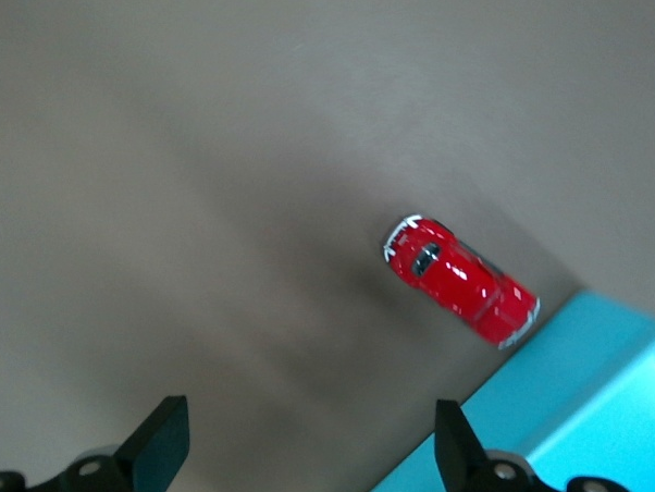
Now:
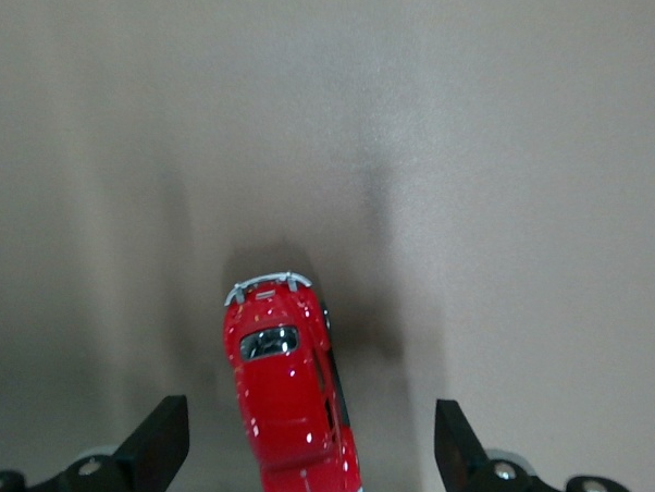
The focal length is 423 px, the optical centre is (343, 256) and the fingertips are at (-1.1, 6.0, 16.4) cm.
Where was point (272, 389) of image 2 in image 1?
[446, 281]
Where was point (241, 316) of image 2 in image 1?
[399, 260]
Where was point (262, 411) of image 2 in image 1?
[452, 296]
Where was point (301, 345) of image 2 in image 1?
[443, 248]
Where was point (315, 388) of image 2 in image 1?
[467, 264]
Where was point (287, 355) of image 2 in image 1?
[438, 259]
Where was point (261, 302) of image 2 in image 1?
[404, 245]
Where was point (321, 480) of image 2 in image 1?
[510, 309]
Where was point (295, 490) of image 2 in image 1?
[499, 325]
